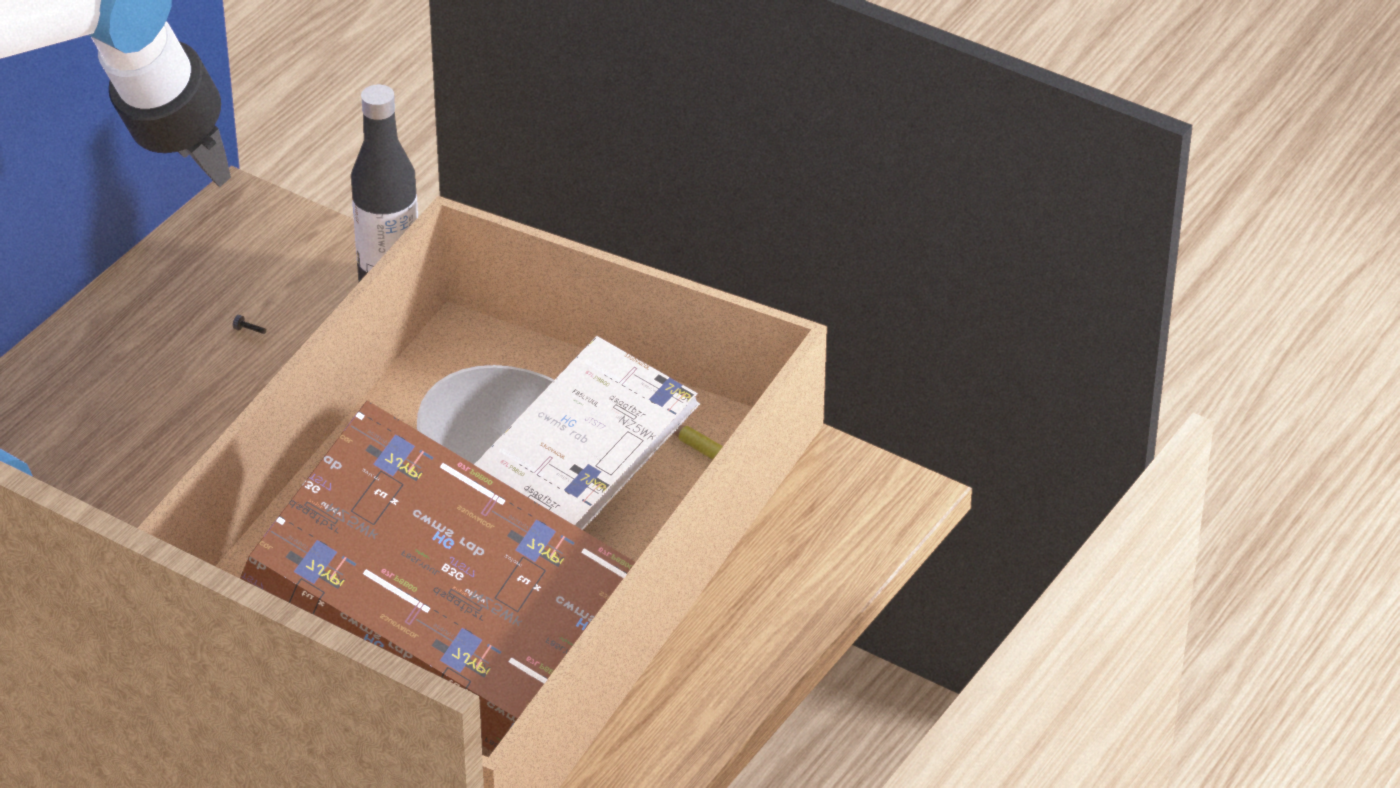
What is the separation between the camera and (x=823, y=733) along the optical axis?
4078mm

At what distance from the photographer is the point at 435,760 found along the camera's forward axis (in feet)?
8.795

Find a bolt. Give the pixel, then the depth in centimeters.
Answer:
(242, 323), 352.0 centimeters

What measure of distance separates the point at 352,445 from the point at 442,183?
970 millimetres

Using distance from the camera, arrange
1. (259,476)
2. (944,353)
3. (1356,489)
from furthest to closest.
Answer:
(1356,489), (944,353), (259,476)

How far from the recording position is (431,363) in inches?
137.35

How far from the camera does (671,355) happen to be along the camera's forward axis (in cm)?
345.4

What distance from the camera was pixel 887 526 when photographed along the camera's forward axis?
10.936 ft

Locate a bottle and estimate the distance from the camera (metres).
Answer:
(380, 181), 3.453 metres

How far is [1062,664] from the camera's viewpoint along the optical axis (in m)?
3.063

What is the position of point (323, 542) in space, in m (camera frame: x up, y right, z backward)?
(-0.123, -0.312, -3.115)

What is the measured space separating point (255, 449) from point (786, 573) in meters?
0.476

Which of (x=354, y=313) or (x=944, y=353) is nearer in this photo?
(x=354, y=313)

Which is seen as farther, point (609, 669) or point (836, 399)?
point (836, 399)

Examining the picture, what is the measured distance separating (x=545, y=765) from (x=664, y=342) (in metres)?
0.533

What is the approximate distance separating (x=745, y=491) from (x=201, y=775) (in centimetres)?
62.7

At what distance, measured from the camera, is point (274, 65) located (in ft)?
16.294

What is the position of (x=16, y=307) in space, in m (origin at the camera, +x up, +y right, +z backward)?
(0.080, -0.634, -3.488)

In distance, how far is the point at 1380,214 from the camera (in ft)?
15.564
